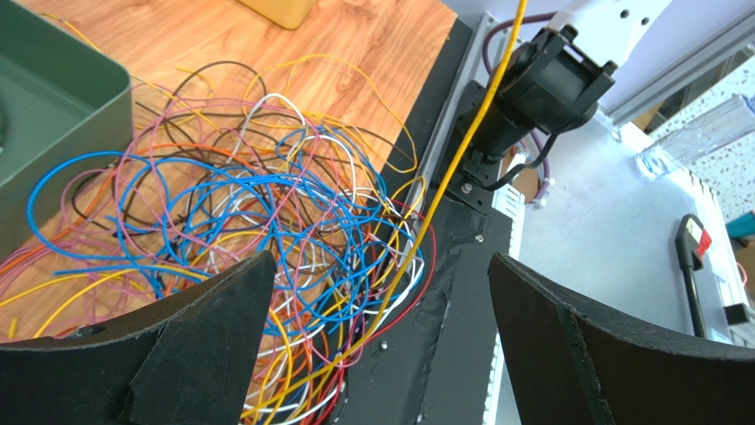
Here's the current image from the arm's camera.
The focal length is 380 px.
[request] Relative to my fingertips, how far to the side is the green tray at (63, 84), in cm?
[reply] 21.0 cm to the left.
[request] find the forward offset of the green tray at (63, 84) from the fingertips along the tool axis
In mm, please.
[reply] 143 mm.
